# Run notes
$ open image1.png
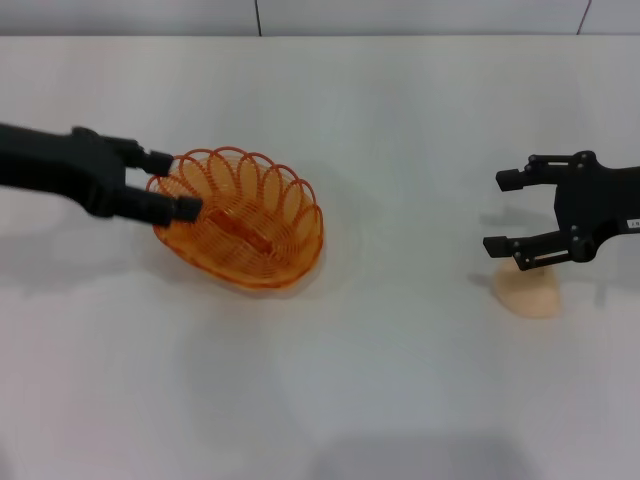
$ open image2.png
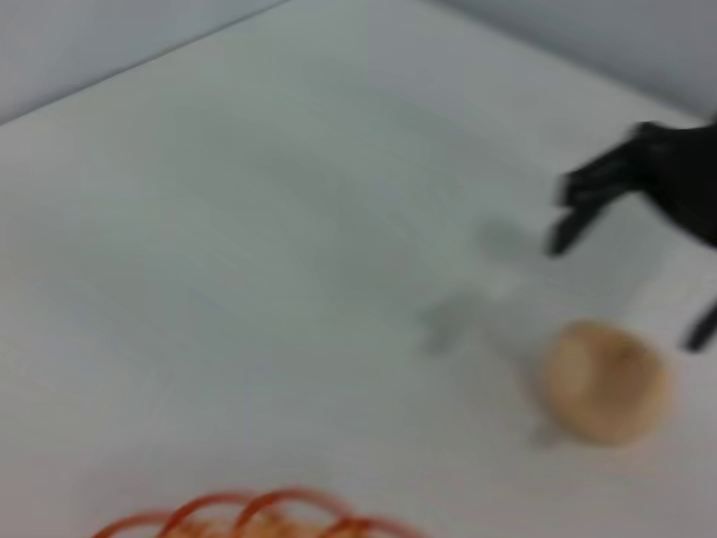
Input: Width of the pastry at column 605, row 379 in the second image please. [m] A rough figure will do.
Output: To grasp the pastry at column 605, row 379 in the second image, the gripper must open about 0.07 meters.
